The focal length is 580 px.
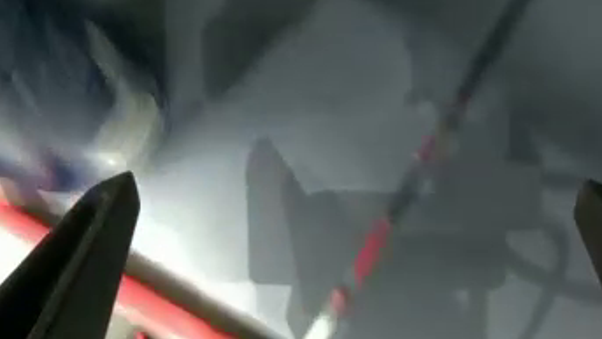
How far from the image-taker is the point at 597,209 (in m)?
0.11

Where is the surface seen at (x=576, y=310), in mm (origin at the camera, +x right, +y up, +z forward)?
(99, -50, 199)

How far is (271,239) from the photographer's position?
0.21 meters

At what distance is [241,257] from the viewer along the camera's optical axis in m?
0.21

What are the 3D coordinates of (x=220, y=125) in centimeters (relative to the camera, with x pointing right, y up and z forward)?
(-2.9, 1.6, 21.4)

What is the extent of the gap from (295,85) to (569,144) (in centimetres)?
10.2

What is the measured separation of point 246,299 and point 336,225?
0.04 m

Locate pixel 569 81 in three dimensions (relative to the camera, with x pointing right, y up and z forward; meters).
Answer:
(0.098, 0.032, 0.210)

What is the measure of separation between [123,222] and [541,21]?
0.17 m

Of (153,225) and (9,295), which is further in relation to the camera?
(153,225)

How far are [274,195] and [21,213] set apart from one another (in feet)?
0.31

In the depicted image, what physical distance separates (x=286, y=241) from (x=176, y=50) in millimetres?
82

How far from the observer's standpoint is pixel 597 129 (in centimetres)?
20.7

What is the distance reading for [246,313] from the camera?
0.675 ft

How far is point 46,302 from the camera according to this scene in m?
0.09

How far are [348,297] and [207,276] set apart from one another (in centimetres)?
5.2

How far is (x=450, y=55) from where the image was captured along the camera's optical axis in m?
0.21

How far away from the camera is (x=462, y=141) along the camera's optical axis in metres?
0.21

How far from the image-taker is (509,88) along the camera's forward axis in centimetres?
21.0

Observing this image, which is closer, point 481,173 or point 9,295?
point 9,295

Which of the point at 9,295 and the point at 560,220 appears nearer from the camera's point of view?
the point at 9,295
